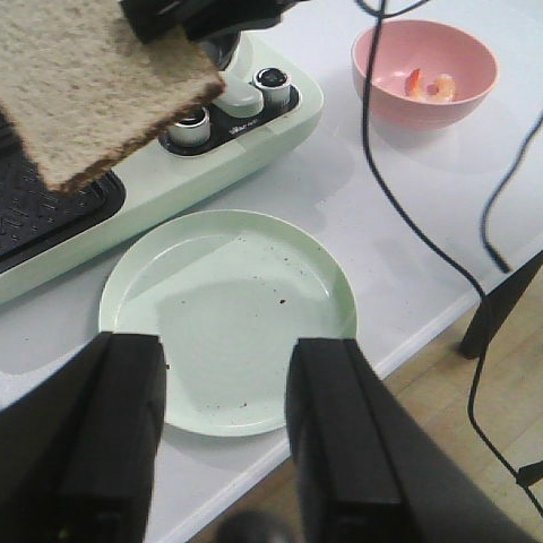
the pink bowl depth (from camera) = 56.8 centimeters
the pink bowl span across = 11.7 centimeters
